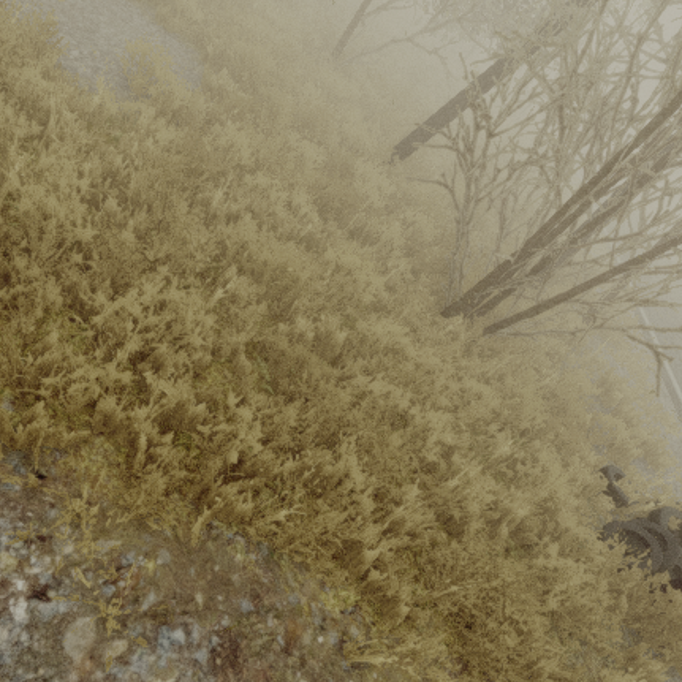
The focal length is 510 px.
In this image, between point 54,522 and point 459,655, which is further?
point 459,655

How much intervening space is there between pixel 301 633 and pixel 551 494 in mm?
3166

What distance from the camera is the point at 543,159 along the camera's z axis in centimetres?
546

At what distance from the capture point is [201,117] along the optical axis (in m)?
6.24

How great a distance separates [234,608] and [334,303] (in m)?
2.92

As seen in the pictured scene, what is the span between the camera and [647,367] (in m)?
11.5

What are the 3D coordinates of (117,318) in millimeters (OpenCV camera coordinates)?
(-1529, -142, 3378)

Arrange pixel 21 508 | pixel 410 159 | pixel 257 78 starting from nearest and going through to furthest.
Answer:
pixel 21 508 → pixel 257 78 → pixel 410 159

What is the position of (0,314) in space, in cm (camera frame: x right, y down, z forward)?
(-226, -17, 323)

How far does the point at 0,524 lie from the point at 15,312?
4.58 ft

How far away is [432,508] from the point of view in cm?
421

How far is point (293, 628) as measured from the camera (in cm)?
303

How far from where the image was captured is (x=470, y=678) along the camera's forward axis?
3.62 metres

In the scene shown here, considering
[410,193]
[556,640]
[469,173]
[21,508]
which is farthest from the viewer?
[410,193]

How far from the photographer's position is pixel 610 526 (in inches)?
218

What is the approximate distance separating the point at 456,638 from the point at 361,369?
2.48 m

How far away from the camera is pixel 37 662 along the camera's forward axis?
215 cm

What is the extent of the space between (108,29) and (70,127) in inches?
135

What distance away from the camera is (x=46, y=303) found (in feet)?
10.3

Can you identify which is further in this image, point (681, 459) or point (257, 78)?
point (681, 459)

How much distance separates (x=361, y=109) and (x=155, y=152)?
7377mm

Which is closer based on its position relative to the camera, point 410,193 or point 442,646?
point 442,646

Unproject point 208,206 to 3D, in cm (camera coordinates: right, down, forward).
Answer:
(-137, -134, 524)
